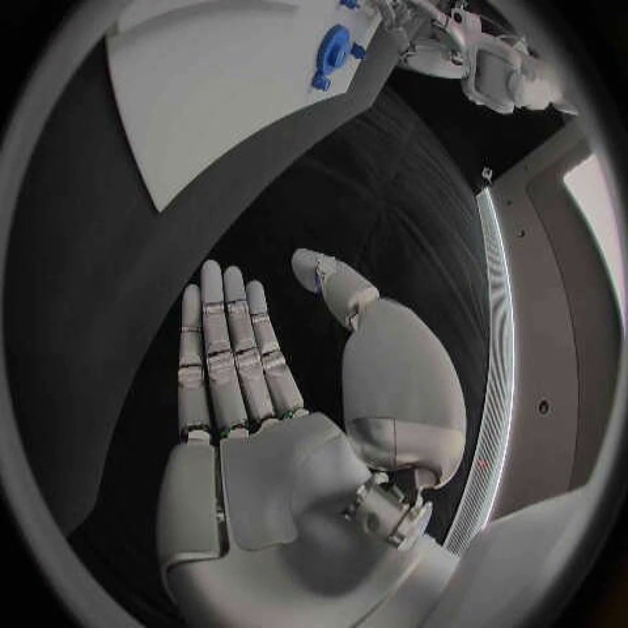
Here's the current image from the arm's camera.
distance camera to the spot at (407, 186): 0.882 metres.
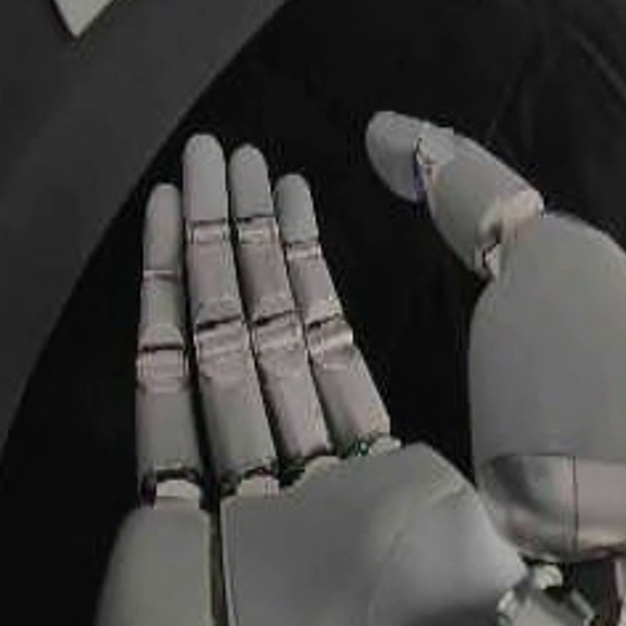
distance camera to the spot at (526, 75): 0.565 metres.
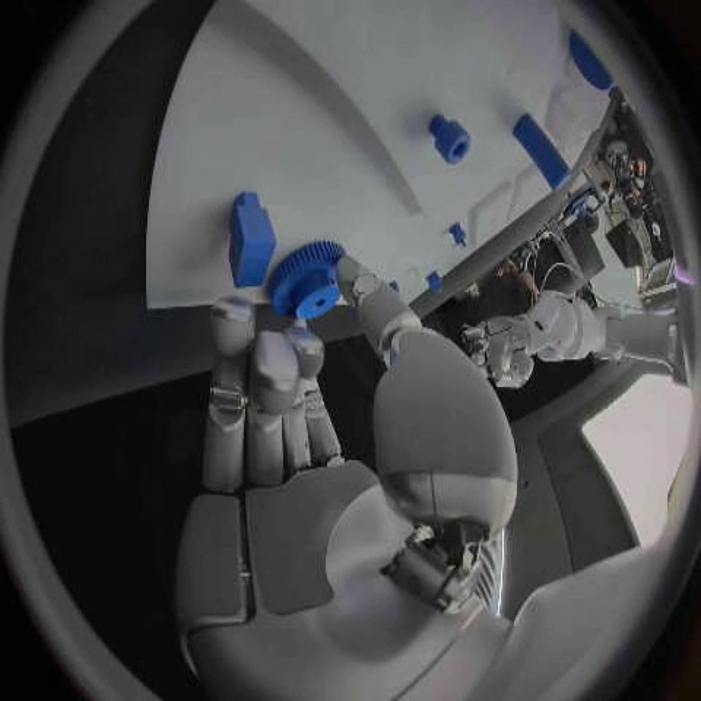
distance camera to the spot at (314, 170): 0.074 metres.
